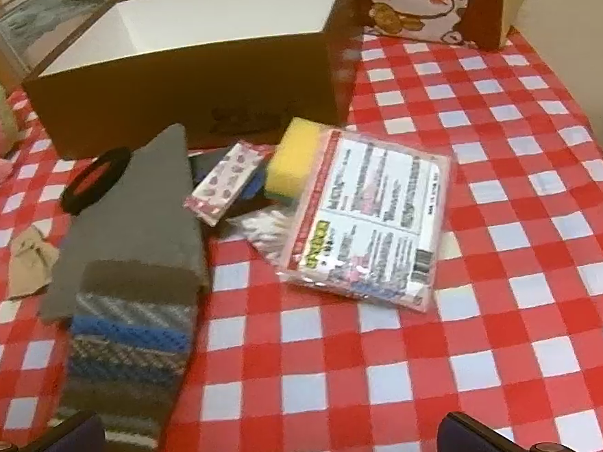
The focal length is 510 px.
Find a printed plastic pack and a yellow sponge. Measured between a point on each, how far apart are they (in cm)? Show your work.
Printed plastic pack: pixel (372, 217), depth ~ 36.1 cm
Yellow sponge: pixel (303, 148), depth ~ 39.7 cm
Gap across the image ~ 7.6 cm
Depth gap = 39.7 - 36.1 = 3.6 cm
Straight-line distance = sqrt(gap across the image**2 + depth gap**2) = sqrt(7.6**2 + 3.6**2) = 8.4 cm
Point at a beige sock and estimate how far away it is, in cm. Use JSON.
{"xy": [29, 258], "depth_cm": 44.3}
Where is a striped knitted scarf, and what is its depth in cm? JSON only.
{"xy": [129, 340], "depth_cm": 34.9}
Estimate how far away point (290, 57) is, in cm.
41.5
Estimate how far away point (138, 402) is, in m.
0.325
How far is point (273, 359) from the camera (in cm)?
34.5
